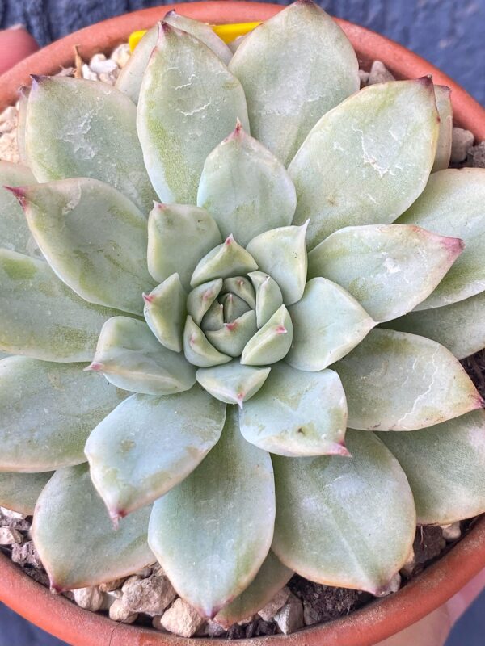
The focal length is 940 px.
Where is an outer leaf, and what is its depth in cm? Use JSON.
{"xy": [217, 523], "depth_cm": 23.8}
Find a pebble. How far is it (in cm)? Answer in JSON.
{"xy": [182, 619], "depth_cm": 26.8}
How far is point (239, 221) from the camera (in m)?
0.26
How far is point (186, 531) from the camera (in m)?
0.24
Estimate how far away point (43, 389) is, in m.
0.25
